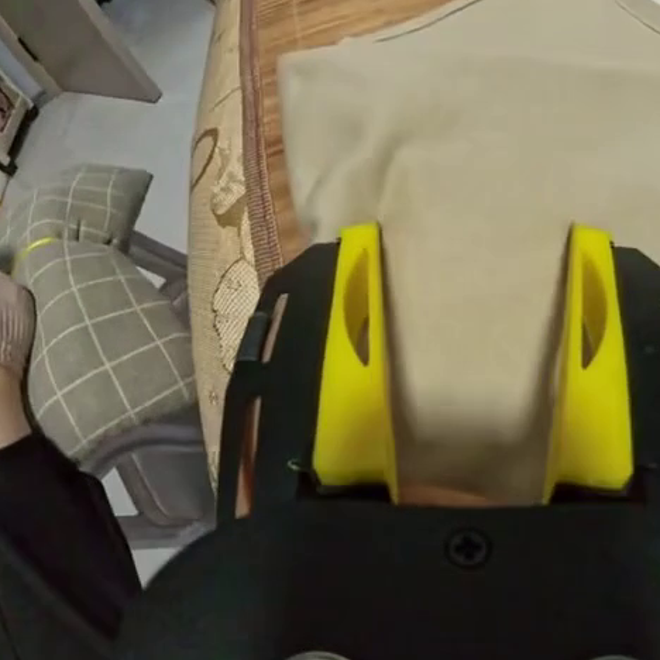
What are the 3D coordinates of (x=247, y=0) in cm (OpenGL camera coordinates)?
(-10.2, 28.7, -29.2)

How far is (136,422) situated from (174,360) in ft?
0.196

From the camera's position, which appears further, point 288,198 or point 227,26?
point 227,26

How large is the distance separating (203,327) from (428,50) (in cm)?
20.9

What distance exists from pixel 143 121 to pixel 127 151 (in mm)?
119

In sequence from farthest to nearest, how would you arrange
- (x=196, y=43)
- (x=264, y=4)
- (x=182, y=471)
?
1. (x=196, y=43)
2. (x=182, y=471)
3. (x=264, y=4)

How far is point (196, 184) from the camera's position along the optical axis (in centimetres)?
26.9

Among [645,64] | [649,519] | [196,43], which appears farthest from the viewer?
[196,43]

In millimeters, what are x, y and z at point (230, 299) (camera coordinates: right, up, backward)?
(-54, 14, -218)

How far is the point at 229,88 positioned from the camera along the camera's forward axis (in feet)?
0.875

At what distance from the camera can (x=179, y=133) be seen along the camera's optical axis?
1.130 meters

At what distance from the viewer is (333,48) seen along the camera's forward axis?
195 mm

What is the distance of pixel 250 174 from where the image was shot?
0.230 meters

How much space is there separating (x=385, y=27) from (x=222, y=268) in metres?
0.197

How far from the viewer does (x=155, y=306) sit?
0.360m

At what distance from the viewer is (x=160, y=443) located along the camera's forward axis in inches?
15.79

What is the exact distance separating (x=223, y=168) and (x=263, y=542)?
0.236m

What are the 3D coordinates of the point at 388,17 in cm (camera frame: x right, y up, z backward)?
(2.7, 22.2, -22.9)

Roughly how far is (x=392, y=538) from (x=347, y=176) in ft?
0.505

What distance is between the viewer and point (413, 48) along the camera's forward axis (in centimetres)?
20.0

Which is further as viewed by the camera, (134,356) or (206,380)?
(134,356)

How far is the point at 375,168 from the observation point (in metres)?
0.168
